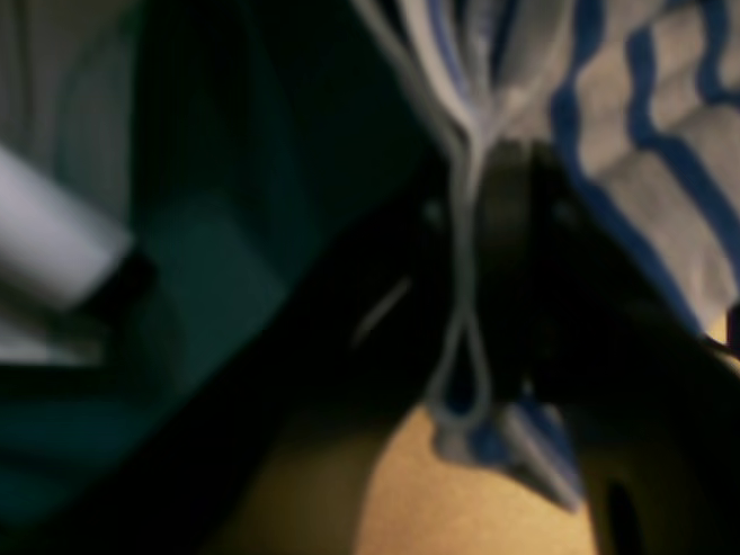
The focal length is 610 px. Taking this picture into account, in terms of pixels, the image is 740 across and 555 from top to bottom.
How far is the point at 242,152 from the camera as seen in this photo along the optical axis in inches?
4.91

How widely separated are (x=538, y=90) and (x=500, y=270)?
0.132ft

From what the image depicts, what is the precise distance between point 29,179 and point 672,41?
121 millimetres

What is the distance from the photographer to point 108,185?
0.398 ft

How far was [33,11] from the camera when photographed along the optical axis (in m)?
0.106

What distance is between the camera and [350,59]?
12.0cm

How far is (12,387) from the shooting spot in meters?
0.138

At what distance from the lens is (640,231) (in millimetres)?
124

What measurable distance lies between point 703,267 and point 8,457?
152 mm

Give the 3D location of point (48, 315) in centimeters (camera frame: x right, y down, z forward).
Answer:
(-5.9, 0.7, 12.9)

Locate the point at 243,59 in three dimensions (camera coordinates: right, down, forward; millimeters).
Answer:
(-23, -41, 118)

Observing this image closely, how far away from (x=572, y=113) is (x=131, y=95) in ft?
0.269

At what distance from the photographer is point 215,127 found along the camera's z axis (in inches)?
4.82

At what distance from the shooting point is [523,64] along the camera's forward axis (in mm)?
106

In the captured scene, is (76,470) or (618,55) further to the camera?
(76,470)

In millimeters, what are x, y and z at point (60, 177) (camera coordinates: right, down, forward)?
(-53, -18, 119)

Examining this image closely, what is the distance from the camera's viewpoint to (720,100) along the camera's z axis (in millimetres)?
120

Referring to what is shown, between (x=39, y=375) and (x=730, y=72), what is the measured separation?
15.7 centimetres

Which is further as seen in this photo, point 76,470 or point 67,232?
point 76,470

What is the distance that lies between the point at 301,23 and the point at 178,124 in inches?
1.17
